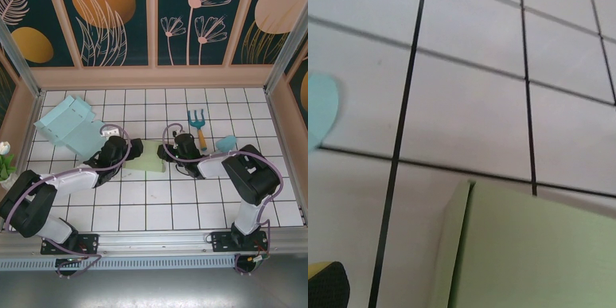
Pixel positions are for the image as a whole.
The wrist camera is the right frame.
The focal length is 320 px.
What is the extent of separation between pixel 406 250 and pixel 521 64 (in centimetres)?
19.1

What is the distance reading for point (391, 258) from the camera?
0.178 meters

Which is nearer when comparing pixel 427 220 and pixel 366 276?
pixel 366 276

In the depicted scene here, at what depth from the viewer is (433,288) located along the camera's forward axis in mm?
175

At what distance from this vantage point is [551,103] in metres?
0.274

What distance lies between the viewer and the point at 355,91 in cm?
22.2

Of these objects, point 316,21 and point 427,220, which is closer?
point 427,220

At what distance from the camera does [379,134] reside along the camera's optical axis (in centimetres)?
21.2

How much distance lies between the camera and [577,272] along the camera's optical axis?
164 millimetres

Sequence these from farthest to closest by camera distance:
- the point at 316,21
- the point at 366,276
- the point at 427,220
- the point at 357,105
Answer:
the point at 316,21 > the point at 357,105 > the point at 427,220 > the point at 366,276

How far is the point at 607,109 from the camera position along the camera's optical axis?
29.3 centimetres

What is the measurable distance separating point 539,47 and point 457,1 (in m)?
0.089

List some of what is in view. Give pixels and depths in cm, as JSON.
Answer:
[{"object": "box", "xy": [551, 281], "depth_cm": 15.7}]

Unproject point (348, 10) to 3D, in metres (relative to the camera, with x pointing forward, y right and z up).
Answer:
(0.253, -0.086, 0.110)

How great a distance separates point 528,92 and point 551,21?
0.113 meters

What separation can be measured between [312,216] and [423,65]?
0.136 metres

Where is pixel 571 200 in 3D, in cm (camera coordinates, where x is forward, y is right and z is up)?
(23.2, 8.4, -3.6)

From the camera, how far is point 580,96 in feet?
0.949
